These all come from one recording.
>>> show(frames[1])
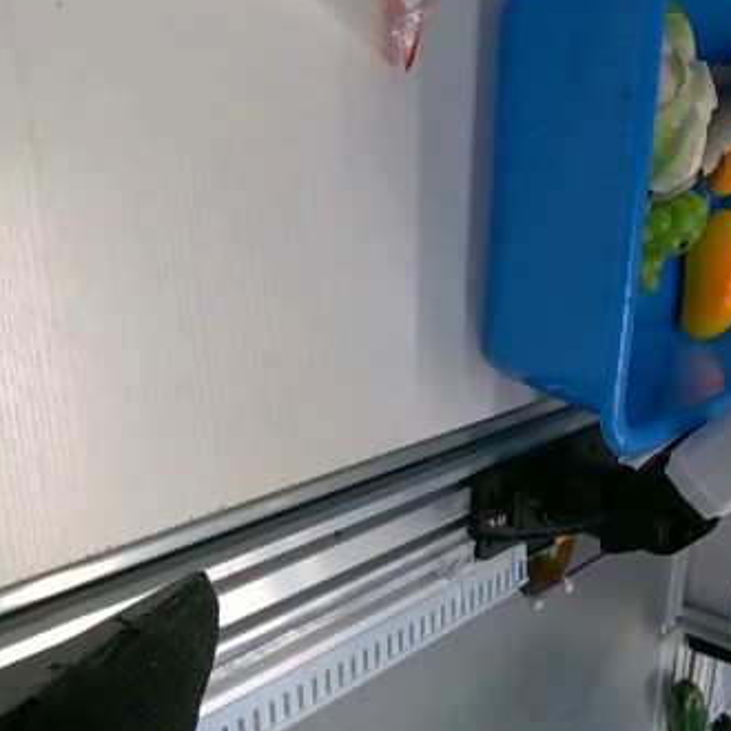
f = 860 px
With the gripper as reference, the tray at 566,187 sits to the right.
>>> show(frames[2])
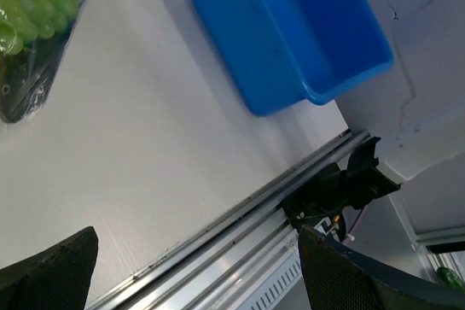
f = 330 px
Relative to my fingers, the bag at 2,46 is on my left.
